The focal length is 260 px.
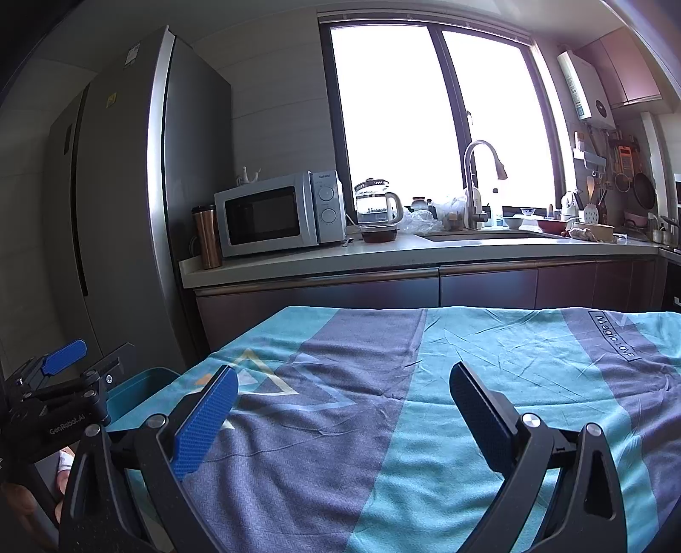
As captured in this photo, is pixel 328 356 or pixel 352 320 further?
pixel 352 320

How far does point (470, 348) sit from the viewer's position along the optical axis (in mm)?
321

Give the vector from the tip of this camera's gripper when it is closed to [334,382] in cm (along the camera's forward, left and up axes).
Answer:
(16.2, 1.0, -6.4)

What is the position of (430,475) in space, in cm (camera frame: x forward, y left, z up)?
(15.5, -6.7, -13.6)

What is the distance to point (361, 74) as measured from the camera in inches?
41.58

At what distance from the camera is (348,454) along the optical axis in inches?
7.44

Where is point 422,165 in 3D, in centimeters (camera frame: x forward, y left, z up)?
(120.1, -42.1, 67.7)

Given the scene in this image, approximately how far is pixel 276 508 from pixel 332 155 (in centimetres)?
125.4

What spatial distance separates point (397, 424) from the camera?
8.53 inches

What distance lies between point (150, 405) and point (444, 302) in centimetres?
68.9

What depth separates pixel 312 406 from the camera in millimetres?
253

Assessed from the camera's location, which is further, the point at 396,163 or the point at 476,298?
the point at 396,163

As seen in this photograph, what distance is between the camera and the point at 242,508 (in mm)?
134

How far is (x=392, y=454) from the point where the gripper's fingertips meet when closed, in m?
0.12

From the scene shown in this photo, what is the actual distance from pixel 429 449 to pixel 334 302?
0.54m

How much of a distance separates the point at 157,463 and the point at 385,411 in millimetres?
221

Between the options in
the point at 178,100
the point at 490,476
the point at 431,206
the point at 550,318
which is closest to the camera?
the point at 490,476

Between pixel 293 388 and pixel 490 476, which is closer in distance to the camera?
pixel 490 476

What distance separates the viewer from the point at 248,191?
0.81 meters

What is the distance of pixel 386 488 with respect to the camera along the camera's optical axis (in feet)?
0.49

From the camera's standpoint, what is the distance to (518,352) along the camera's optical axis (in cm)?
28.6

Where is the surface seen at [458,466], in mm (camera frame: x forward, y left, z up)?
(157, -91, -133)

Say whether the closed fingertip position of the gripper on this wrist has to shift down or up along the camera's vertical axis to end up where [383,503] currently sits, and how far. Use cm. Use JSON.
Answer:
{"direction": "down", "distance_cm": 10.9}

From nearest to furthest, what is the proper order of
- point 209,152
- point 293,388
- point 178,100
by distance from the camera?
point 293,388 < point 178,100 < point 209,152

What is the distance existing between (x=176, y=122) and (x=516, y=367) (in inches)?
42.99

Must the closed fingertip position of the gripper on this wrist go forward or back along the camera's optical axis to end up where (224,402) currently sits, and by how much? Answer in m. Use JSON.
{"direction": "back", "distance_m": 0.032}

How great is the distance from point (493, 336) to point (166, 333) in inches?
32.49
